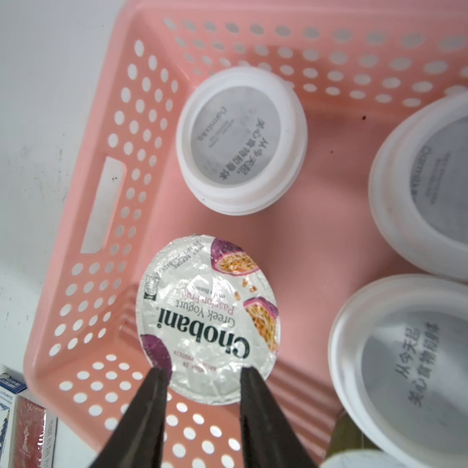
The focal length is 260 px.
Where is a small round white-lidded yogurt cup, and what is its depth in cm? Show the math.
Location: (240, 143)
Opposite edges: (221, 71), (262, 208)
Apparent size = √((262 - 221)² + (208 - 71)²) = 143 px
Physical size ≈ 7.5 cm
Distance = focal length · physical size / apparent size = 260 · 7.5 / 143 = 13.6 cm
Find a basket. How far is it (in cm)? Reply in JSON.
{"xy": [368, 59], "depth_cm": 14.5}
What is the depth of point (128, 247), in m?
0.236
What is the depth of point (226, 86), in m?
0.145
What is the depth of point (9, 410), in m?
0.292
